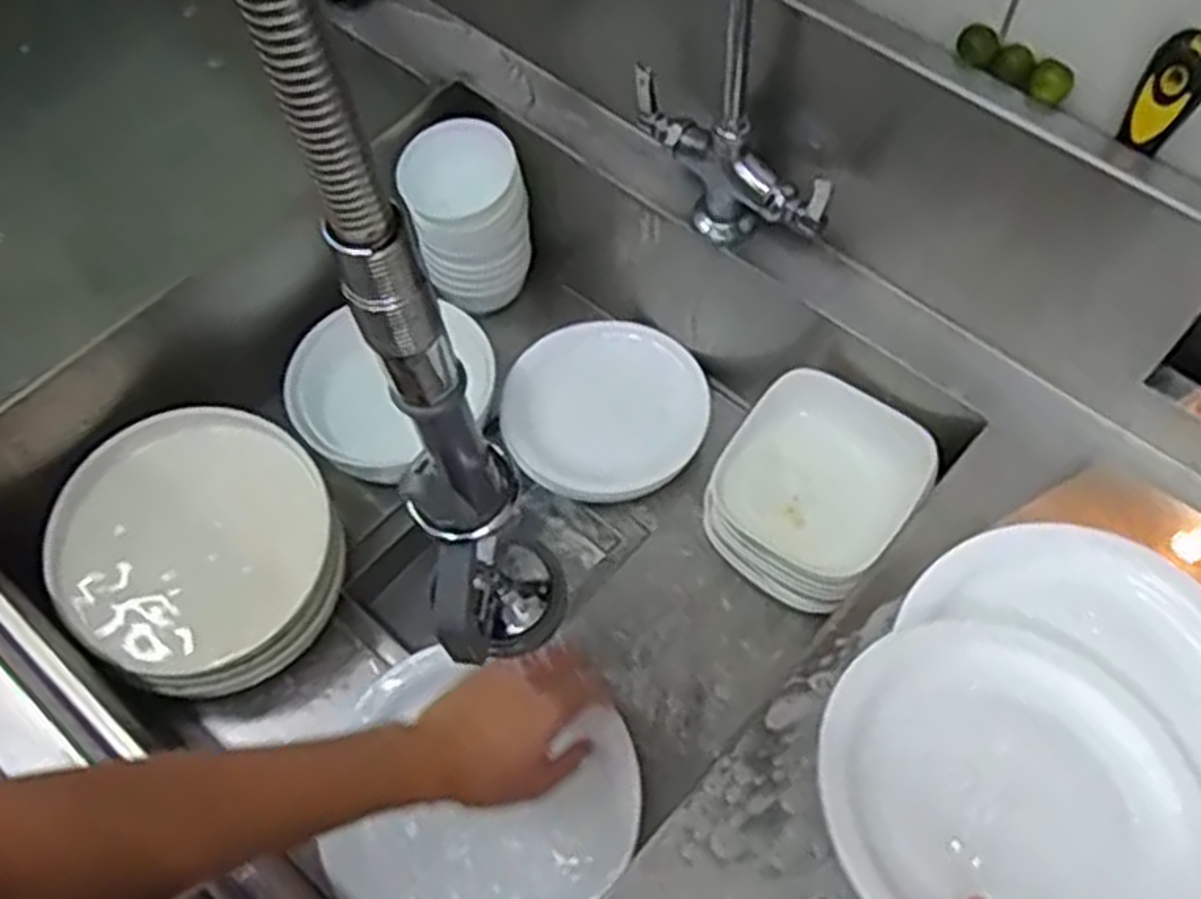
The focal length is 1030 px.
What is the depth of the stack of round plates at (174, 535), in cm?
86.1
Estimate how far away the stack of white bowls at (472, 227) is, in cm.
99.0
